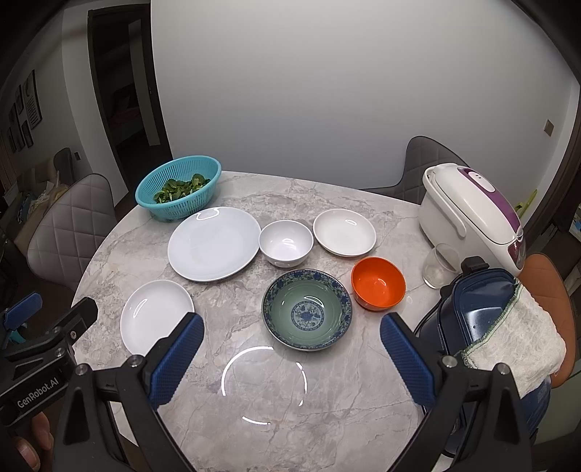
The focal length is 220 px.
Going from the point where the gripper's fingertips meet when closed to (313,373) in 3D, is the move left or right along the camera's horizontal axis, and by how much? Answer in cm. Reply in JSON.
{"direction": "right", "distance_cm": 3.5}

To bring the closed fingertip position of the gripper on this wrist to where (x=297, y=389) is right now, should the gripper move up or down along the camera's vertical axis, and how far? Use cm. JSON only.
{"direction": "down", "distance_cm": 19.1}

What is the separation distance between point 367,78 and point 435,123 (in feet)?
1.232

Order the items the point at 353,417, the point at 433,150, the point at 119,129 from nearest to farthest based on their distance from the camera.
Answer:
the point at 353,417
the point at 433,150
the point at 119,129

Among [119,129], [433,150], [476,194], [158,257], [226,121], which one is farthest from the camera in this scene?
[119,129]

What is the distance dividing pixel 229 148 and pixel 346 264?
941 mm

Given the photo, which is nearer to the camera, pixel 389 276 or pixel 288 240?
pixel 389 276

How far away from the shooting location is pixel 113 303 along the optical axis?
384 millimetres

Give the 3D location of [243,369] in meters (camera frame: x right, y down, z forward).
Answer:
(-0.083, 0.200, 0.334)

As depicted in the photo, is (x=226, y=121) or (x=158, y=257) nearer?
(x=158, y=257)

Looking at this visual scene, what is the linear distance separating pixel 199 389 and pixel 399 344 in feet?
1.161

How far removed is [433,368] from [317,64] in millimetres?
1017

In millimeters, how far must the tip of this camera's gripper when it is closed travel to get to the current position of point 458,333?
268

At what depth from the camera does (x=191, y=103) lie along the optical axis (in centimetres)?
87.7

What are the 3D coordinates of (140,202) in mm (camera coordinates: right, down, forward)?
(-386, -124, 465)

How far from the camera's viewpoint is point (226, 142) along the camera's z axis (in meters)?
1.044

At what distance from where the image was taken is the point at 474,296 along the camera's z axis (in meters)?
0.248

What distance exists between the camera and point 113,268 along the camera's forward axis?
445 mm

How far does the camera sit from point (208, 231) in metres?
0.531

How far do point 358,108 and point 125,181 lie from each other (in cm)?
222.5

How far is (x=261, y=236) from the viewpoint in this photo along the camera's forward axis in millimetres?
477

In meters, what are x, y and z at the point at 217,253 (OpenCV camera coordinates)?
(-0.169, 0.006, 0.488)

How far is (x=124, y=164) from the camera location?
2.270 meters

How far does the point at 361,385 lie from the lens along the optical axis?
318 millimetres

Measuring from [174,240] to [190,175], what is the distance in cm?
26.8

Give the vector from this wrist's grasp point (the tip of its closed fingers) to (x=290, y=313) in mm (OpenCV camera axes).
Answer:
(-3, 76, 266)
